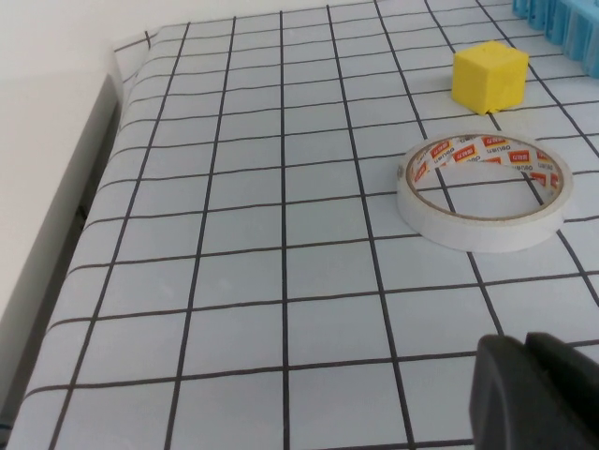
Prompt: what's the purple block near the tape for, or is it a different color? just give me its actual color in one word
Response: yellow

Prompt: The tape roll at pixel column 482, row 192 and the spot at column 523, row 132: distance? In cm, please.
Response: 7.8 cm

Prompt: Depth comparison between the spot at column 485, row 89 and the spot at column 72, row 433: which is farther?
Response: the spot at column 485, row 89

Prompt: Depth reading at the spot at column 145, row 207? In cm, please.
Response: 37.5 cm

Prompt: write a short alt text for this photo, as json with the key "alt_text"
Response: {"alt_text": "a roll of tape and a yellow block on a white surface with a black grid"}

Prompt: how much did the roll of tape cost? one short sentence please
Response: i can't tell its price from the photo.

